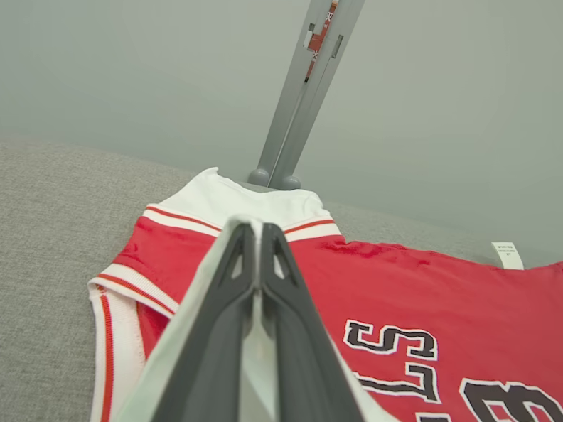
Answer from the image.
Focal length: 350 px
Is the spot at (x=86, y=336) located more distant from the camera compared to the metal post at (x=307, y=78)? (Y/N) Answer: N
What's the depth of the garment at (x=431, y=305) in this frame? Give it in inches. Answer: 10.7 inches
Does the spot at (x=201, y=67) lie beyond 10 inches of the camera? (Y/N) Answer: Y
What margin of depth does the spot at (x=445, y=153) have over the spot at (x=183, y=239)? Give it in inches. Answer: 18.4 inches
